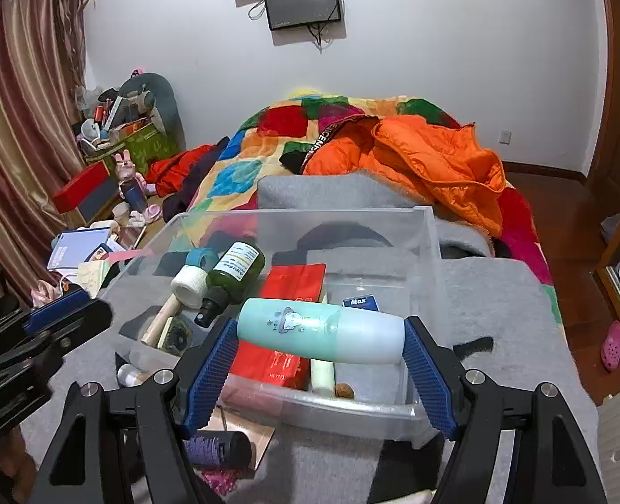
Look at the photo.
What's the depth of the grey blanket located at x=501, y=313 in this frame? Tell me briefly. 191 mm.
camera to the white tape roll located at x=190, y=288 longer than camera to the pale mint bottle located at x=322, y=333? yes
Say the depth of point x=107, y=210. Tell me briefly. That's 1003 mm.
Farther one, point x=322, y=122 or point x=516, y=266? Tell me briefly. It's point x=322, y=122.
Please tell me the depth of point x=287, y=407 as seen from the camera. Tell me briefly. It's roughly 122 mm from the lens.
Seen from the camera, which is farther off, point x=478, y=66 or the red packet located at x=295, y=286? Tell me briefly. Point x=478, y=66 sits farther back.
Say the depth of the green spray bottle located at x=233, y=277. Tell me briefly. That's 234 mm.
Would you say point x=266, y=413 or point x=377, y=226 is farther from the camera? Tell me briefly. Point x=377, y=226, by depth.
